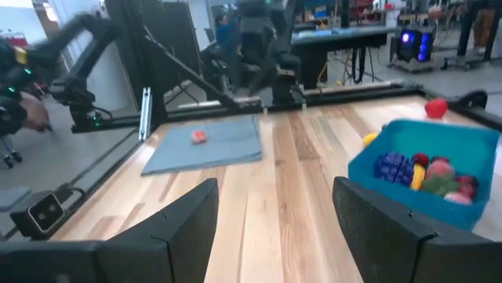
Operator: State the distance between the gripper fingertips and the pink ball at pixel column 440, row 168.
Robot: 32.1 centimetres
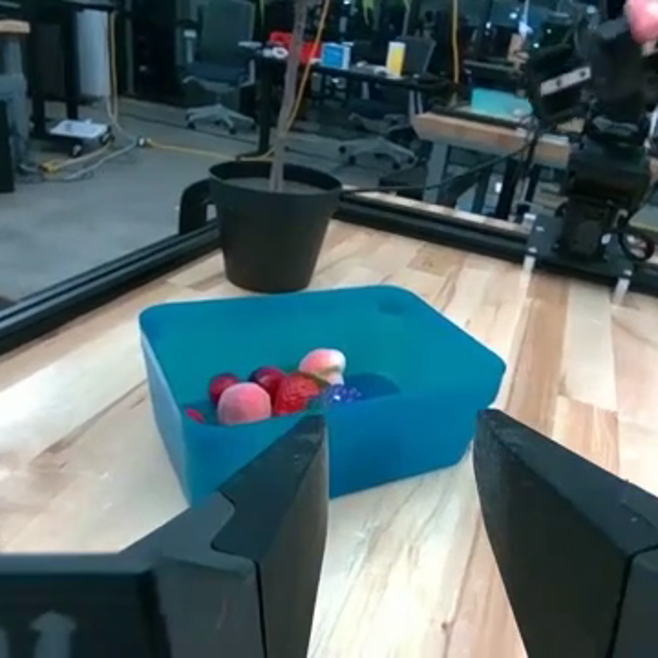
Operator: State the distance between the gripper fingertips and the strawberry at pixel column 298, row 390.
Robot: 25.0 centimetres
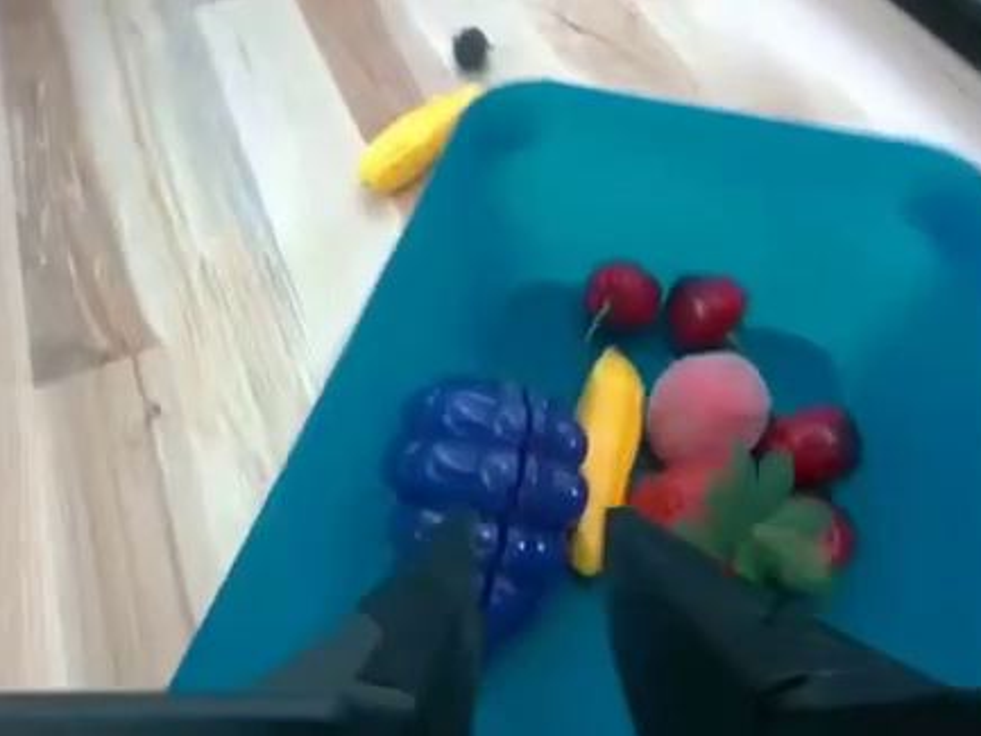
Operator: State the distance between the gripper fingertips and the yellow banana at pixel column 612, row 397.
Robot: 9.5 centimetres
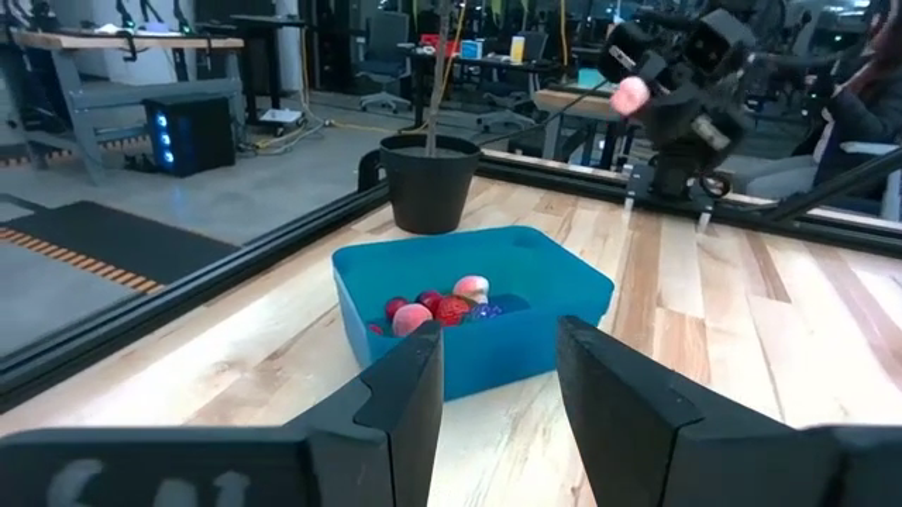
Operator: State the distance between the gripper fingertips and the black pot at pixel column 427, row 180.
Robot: 42.1 centimetres
